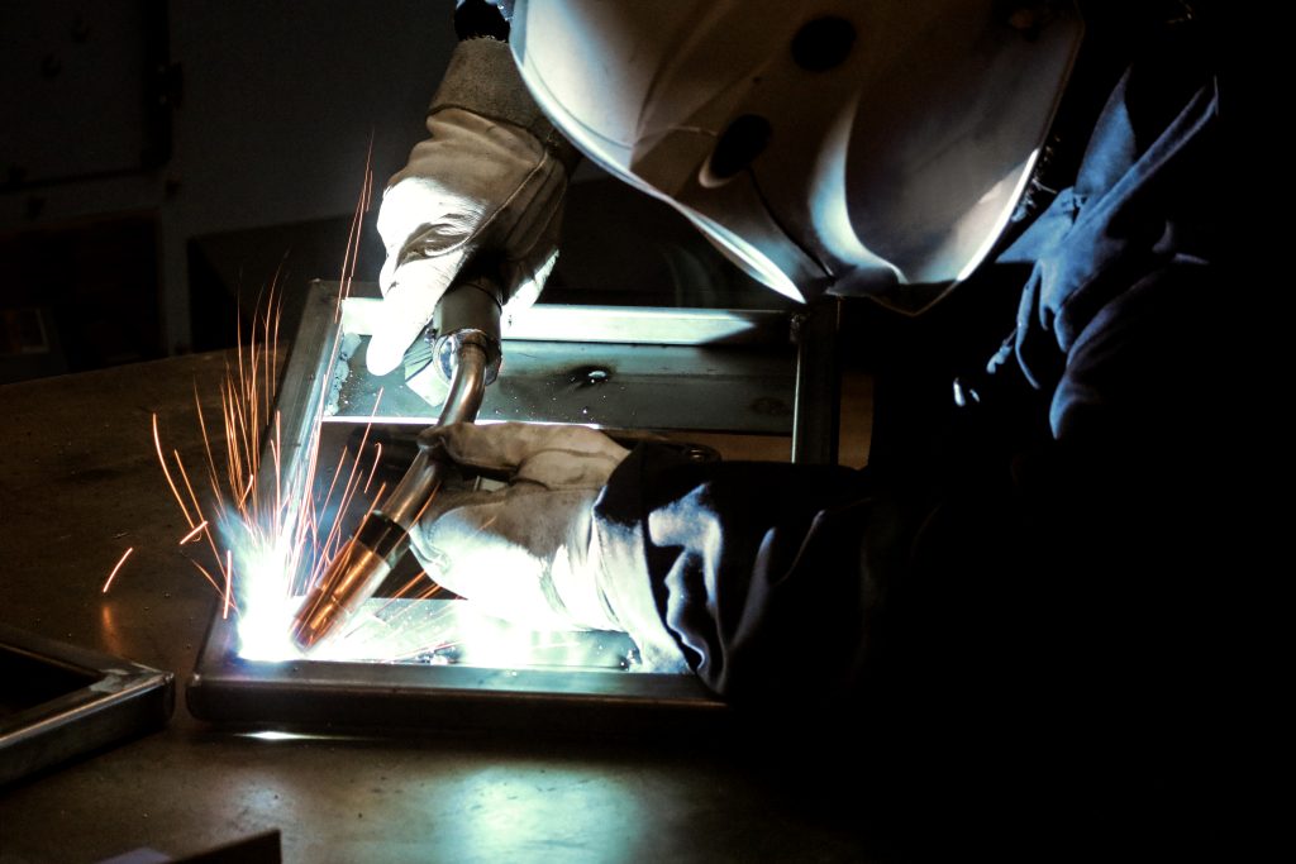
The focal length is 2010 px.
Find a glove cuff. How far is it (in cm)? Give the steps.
Location: (498, 95)
Edge pixels: (449, 56), (579, 158)
Span in the image = sqrt((579 - 449)^2 + (158 - 56)^2) = 165 px
Real span ≈ 12.2 cm
Depth = focal length * real span / span in the image = 2010 * 12.2 / 165 = 148.6 cm
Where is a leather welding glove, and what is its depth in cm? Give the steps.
Location: (471, 197)
Edge pixels: (385, 373), (511, 57)
Span in the image = sqrt((511 - 385)^2 + (373 - 57)^2) = 340 px
Real span ≈ 25.1 cm
Depth = focal length * real span / span in the image = 2010 * 25.1 / 340 = 148.4 cm
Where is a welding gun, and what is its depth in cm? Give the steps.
Location: (427, 473)
Edge pixels: (308, 649), (496, 278)
Span in the image = sqrt((496 - 308)^2 + (649 - 278)^2) = 416 px
Real span ≈ 26.0 cm
Depth = focal length * real span / span in the image = 2010 * 26.0 / 416 = 125.6 cm
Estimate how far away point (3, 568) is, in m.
1.335
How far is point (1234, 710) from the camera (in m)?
1.076
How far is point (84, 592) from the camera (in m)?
1.309
